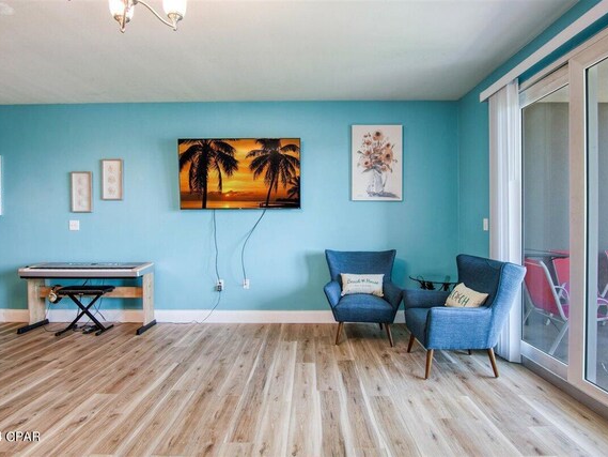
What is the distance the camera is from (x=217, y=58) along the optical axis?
8.75 feet

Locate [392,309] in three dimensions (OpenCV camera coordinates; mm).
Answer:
(846, 774, 2910)

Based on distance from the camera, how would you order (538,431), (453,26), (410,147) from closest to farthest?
(538,431) → (453,26) → (410,147)

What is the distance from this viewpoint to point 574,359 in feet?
6.77

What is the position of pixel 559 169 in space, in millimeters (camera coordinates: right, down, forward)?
(2006, -461, 2395)

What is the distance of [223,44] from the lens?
246 centimetres

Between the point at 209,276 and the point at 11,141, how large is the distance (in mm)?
2924

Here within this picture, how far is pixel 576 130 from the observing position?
2.05m

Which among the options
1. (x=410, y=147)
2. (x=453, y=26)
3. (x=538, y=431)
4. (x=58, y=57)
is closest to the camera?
(x=538, y=431)

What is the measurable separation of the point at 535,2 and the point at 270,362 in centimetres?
326

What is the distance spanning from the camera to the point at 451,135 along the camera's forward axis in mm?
3608

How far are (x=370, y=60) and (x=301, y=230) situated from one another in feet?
6.23

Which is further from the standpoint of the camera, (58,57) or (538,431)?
(58,57)

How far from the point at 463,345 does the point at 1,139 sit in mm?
5462

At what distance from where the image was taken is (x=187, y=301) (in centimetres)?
371

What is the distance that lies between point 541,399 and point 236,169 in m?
3.36

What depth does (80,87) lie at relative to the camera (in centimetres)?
323

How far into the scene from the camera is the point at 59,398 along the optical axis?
2109mm

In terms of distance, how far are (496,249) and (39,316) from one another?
16.3 ft

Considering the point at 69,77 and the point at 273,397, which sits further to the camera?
the point at 69,77

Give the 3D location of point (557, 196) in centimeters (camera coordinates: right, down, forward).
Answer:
(201, -25, 242)

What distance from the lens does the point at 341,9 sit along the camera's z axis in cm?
205
